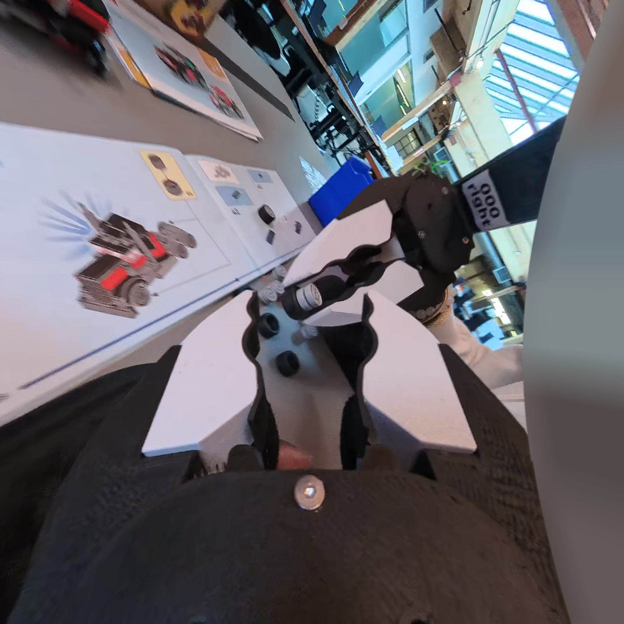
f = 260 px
Operator: If I'm looking through this camera, how far away is pixel (357,134)?
A) 2988 millimeters
B) 4240 millimeters
Robot: B) 4240 millimeters
Operator: The beige sleeve at (479,354) closer than 200 millimeters to the lens?
A) Yes
B) No
Robot: B) No
Operator: Now find how far the open instruction booklet at (101,209) is from the bench at (60,101).
A) 39 millimeters
B) 78 millimeters
Robot: B) 78 millimeters
Operator: Find the distance between the wheel at (302,299) and the camera.
A) 444 millimeters
B) 157 millimeters
C) 314 millimeters
D) 222 millimeters
Robot: B) 157 millimeters
Operator: The open instruction booklet at (101,209) or the blue bin at (341,189): which one is nearer the camera?
A) the open instruction booklet
B) the blue bin
Robot: A) the open instruction booklet
Operator: What's the depth of the bench at (60,101) in this frame?
A) 162 millimeters
B) 286 millimeters
Robot: A) 162 millimeters
